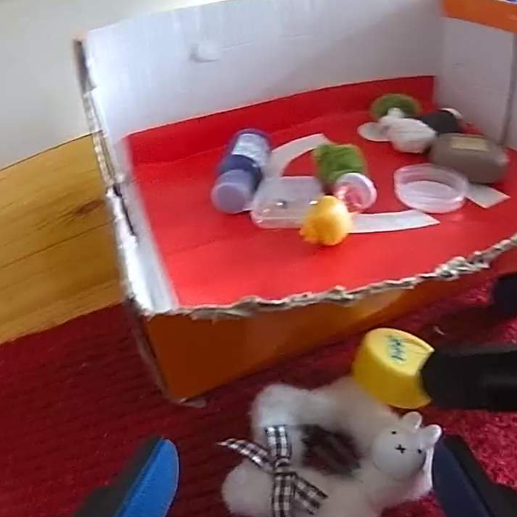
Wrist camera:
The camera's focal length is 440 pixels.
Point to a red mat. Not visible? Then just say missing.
(12, 440)
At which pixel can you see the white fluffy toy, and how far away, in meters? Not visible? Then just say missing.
(338, 476), 0.126 m
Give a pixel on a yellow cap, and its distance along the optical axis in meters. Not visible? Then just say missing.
(392, 368), 0.135 m
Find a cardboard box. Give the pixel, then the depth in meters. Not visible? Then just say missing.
(157, 231), 0.228 m
